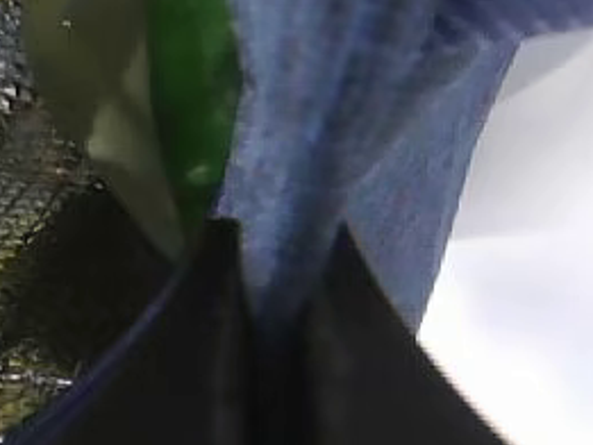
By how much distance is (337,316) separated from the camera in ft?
0.32

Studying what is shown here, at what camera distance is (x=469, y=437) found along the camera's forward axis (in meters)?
0.08

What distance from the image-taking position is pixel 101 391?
88 millimetres

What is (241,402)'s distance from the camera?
0.09 m

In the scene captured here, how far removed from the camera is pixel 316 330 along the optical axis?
9.7 cm

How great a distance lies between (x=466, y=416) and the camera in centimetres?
8.5

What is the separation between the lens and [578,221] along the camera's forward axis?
0.27m

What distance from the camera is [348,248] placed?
11.3cm

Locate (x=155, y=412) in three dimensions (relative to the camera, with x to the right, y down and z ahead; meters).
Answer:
(-0.010, 0.014, 0.085)

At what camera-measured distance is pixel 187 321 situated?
98 millimetres

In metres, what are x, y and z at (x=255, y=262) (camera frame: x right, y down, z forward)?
(-0.004, 0.004, 0.109)

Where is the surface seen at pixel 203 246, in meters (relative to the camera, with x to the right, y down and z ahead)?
(-0.009, 0.002, 0.113)
